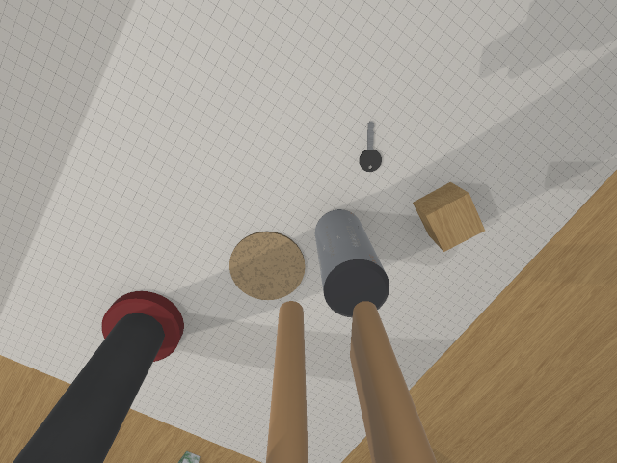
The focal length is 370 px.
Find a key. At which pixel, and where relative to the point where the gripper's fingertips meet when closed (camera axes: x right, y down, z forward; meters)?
(370, 153), offset (0.059, -0.111, 0.267)

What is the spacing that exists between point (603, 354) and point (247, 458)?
4.498 feet

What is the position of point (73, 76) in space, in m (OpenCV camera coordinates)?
(-0.222, -0.146, 0.348)

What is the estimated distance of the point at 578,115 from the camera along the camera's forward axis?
379mm

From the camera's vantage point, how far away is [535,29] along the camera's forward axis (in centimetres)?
34.8

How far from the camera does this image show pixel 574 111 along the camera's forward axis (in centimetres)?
37.7

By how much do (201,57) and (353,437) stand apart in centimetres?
52.4

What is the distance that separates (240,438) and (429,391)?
3.361 feet

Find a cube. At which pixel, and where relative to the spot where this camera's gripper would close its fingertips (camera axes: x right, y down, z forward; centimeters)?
(448,216), offset (13.3, -4.6, 25.0)

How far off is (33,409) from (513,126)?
167.9 centimetres

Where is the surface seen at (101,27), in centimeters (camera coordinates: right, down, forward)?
(-18.8, -18.5, 33.4)

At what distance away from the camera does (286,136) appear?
375 millimetres

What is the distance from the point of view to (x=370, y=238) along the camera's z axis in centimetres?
42.0

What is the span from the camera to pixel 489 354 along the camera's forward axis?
1296 millimetres

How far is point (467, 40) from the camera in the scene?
13.75 inches

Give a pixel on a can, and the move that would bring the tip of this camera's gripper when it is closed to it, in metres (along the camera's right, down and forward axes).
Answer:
[348,263], offset (0.025, -0.006, 0.169)

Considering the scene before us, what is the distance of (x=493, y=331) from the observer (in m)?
1.260

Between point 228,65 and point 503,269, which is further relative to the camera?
point 503,269

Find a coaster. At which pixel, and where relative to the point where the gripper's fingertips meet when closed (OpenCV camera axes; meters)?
[267, 265], offset (-0.053, 0.008, 0.309)

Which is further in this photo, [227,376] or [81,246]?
[227,376]

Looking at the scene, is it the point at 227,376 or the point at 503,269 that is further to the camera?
the point at 227,376
